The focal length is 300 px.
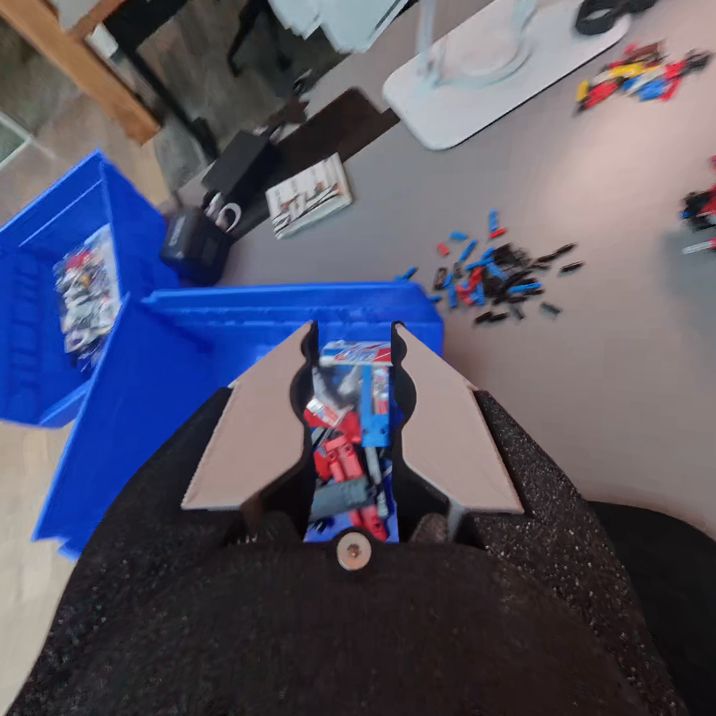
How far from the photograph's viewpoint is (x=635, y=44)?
0.304m

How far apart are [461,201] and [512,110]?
0.400ft

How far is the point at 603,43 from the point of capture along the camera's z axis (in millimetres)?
312

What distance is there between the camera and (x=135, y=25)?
1108 millimetres

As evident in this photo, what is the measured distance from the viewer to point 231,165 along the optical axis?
42.2 cm

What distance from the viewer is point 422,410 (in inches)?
3.41

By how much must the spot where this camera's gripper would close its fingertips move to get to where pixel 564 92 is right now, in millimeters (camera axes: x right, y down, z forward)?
(217, -264, 163)

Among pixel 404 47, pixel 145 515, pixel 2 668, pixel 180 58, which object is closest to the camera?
pixel 145 515

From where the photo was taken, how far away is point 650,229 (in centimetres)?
25.3

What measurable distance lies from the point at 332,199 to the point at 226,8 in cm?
310.9

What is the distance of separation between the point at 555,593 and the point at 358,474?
0.214 metres

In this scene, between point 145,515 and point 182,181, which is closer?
point 145,515

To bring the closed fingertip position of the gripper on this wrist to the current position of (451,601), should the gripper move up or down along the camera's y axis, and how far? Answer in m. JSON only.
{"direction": "down", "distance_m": 0.052}

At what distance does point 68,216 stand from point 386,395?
0.536 meters

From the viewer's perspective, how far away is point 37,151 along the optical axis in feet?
8.295

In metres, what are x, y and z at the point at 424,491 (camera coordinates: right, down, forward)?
(0.015, 0.030, 0.069)

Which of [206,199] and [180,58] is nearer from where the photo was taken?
[206,199]

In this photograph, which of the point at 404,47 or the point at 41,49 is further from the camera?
the point at 41,49

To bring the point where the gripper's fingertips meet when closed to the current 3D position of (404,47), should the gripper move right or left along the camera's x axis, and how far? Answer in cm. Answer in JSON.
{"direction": "right", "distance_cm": 6.3}

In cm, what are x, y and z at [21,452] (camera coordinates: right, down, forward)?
(-174.9, 48.9, 156.1)

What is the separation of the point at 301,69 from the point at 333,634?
232.3 centimetres

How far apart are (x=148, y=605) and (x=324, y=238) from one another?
1.210 feet

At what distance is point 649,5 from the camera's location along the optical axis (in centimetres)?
30.7

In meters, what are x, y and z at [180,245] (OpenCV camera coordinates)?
(-0.208, -0.132, 0.352)

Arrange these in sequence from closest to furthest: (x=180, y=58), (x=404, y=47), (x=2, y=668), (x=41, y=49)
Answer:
(x=404, y=47) → (x=2, y=668) → (x=41, y=49) → (x=180, y=58)

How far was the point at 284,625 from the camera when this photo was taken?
0.043 metres

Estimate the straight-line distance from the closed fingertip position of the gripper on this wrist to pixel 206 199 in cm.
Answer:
41.4
